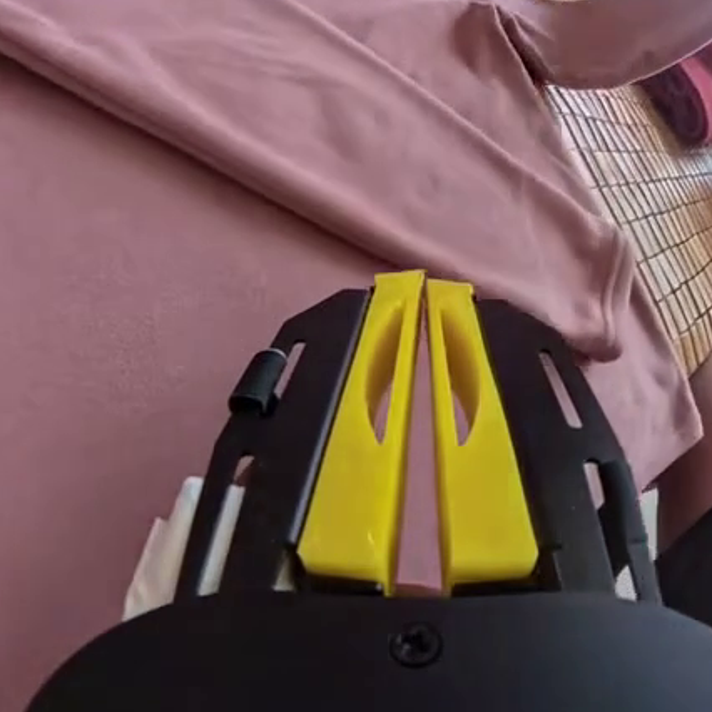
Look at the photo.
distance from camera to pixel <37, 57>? 16.3 centimeters
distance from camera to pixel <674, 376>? 30.7 centimeters
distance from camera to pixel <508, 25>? 32.0 centimeters
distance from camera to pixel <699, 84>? 46.1 centimeters
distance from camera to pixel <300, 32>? 24.3 centimeters
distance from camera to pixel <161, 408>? 16.9 centimeters
